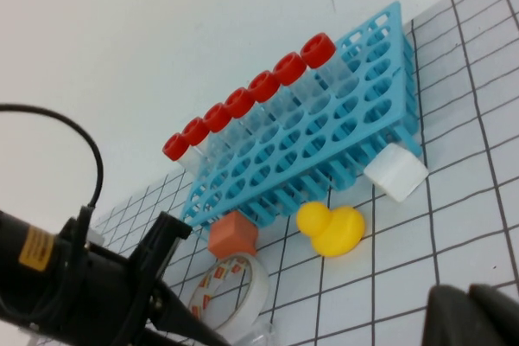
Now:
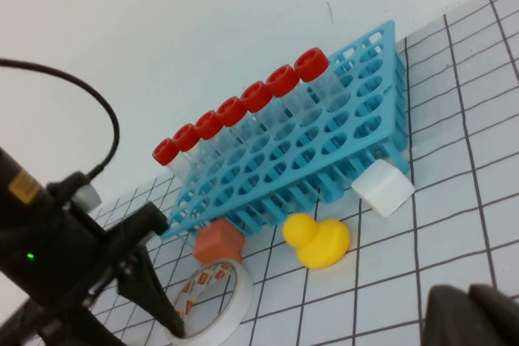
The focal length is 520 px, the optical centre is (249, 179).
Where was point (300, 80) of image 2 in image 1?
[308, 67]
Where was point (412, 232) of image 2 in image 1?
[427, 215]
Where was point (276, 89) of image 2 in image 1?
[283, 78]
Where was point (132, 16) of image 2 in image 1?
[135, 13]
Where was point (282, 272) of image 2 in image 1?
[298, 262]
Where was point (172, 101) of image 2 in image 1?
[179, 96]
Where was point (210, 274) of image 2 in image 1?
[226, 268]
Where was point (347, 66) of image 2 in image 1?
[354, 50]
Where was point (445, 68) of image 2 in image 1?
[453, 48]
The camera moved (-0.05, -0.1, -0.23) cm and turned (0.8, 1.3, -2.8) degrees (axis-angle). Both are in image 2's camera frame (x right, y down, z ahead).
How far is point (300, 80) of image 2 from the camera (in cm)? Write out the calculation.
Match in image 1: (308, 67)
Lens distortion: small
Without the rotation = (308, 67) rotated by (-0.8, -1.3, 2.8) degrees = (301, 78)
Shift in y = 78 - 80 = -2 px, too small to triangulate
Depth by eye ≈ 46.7 cm
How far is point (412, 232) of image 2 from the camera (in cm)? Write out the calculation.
Match in image 1: (427, 215)
Lens distortion: small
Without the rotation = (427, 215) rotated by (-0.8, -1.3, 2.8) degrees = (412, 230)
Shift in y = 230 - 232 = -2 px, too small to triangulate
Depth by eye ≈ 37.4 cm
